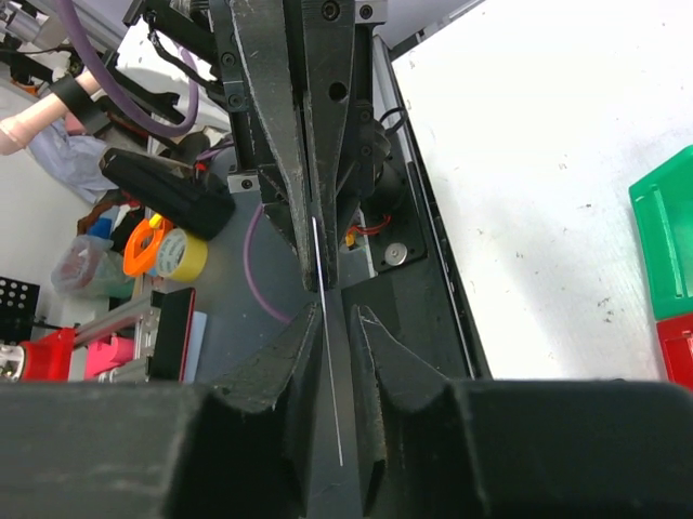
Which is the closer of the two, the point at (92, 199) or the point at (226, 24)? The point at (226, 24).
Which is the closer of the two, the point at (280, 253) or the point at (414, 383)? The point at (414, 383).
Which is the closer of the two, the point at (31, 332) or the point at (225, 316)? The point at (225, 316).
From this vantage point, how far off is the point at (106, 31)? I'd say 73.7 cm.
Measure the straight-line distance from the point at (225, 316) to the point at (414, 383). It comes to 62.1 cm.
The point at (280, 253) from the point at (31, 332), distance? approx 188.6 cm
